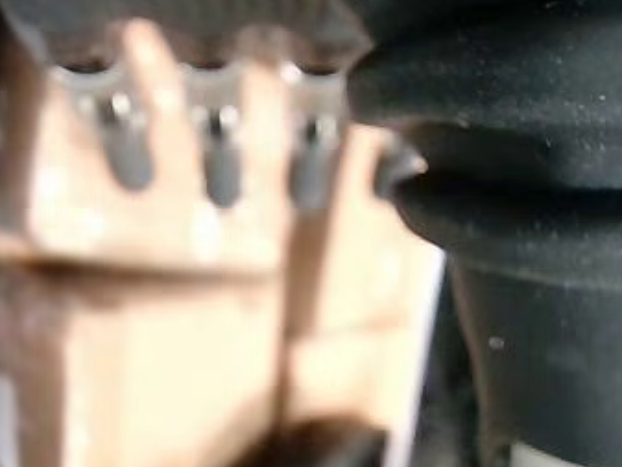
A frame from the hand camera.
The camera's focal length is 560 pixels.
**How far back from the lens is point (360,95)?**
7.3 cm

**Is point (565,423) out past 2.9 cm from the camera? (Y/N)**
Y

**Is it point (6,227) or point (519,323) that's closer to the camera?**
point (519,323)

**i need the depth for point (377,32)**
7.2 cm

**I'd like the distance from the camera to point (488,449).**
7.4 cm

**Where along the depth axis is point (301,421), counting from the camera?**
35.4 cm

**Estimate the true distance between point (519,323) and point (377,32).**
3.8 cm

